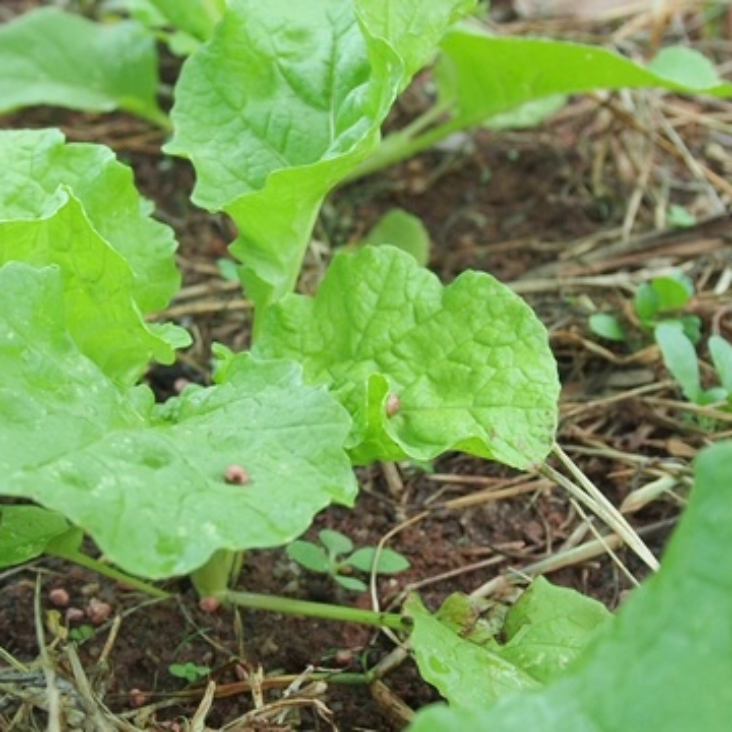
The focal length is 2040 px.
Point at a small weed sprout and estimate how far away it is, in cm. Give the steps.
Position in the image: (344, 558)
Endpoints: (287, 550), (407, 568)
Apparent size = sqrt((407 - 287)^2 + (568 - 550)^2) = 121 px
Real size ≈ 3.2 cm
Distance = focal length * real size / apparent size = 2040 * 3.2 / 121 = 54.0 cm
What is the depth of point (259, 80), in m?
0.548
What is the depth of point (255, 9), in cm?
54.4
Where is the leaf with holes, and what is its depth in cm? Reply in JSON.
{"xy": [110, 432], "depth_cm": 45.7}
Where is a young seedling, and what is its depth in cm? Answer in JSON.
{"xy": [724, 375], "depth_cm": 57.5}
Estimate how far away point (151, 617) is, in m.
0.531
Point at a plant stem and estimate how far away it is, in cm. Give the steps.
Position in the image: (314, 608)
Endpoints: (216, 594), (409, 623)
Apparent size = sqrt((409 - 216)^2 + (623 - 594)^2) = 195 px
Real size ≈ 5.0 cm
Distance = focal length * real size / apparent size = 2040 * 5.0 / 195 = 52.3 cm
